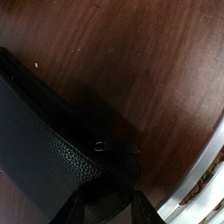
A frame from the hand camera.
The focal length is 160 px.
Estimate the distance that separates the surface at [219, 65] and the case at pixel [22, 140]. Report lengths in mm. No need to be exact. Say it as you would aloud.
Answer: one hundred forty-seven millimetres
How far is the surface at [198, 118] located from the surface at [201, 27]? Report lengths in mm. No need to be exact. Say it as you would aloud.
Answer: sixty-four millimetres
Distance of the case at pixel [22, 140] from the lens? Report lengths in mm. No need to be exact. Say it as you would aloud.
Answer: one hundred one millimetres
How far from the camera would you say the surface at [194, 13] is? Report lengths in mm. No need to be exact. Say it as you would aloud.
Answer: eighty-six millimetres
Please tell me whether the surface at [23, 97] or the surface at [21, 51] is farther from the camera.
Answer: the surface at [21, 51]
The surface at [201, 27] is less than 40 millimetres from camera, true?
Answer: no
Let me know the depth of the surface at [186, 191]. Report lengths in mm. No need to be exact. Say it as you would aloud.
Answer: ninety-nine millimetres
